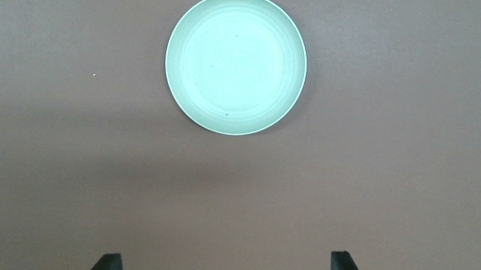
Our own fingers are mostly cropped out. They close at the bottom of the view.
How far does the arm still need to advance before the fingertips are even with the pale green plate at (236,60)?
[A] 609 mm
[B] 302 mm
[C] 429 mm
C
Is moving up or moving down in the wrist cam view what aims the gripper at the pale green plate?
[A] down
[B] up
B
